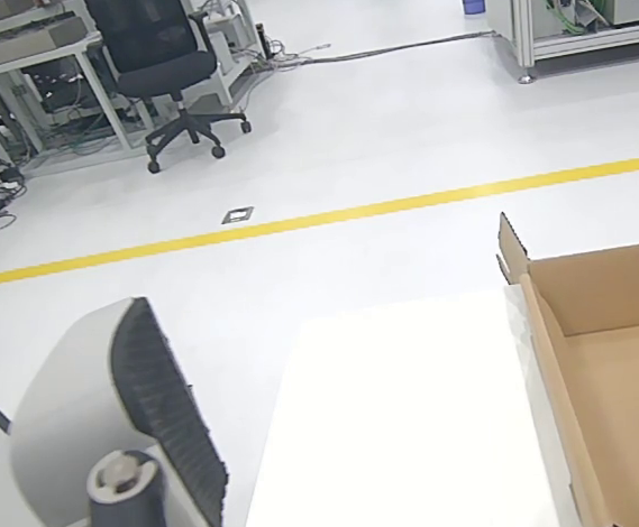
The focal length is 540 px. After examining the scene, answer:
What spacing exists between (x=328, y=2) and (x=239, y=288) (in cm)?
442.5

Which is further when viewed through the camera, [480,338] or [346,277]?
[346,277]

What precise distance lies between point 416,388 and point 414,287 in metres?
1.342

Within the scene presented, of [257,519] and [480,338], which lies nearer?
[257,519]

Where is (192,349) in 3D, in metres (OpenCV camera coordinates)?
(-0.400, 0.276, 1.792)

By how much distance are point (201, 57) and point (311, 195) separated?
1.228 metres

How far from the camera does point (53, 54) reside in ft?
11.043

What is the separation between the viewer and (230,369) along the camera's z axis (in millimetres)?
1648

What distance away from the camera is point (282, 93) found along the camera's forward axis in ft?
12.792

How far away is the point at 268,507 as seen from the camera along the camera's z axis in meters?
0.357

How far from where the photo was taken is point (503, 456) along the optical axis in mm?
333

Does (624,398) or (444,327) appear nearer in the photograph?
(624,398)

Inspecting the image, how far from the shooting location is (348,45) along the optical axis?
14.415 feet

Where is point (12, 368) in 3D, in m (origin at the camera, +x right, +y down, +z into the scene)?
(-1.030, 0.359, 1.972)

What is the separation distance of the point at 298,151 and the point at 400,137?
55.6cm

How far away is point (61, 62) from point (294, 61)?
1.576 metres

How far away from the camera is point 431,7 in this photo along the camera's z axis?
4615 mm

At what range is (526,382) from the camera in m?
0.383

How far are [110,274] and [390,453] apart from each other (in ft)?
7.144

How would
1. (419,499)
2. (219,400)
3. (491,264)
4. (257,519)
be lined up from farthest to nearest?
(491,264), (219,400), (257,519), (419,499)

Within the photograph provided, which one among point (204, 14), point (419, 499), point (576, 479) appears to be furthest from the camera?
point (204, 14)

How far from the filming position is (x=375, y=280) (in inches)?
71.59

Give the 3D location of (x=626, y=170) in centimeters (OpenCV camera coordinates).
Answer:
(117.6, -37.2, 194.8)
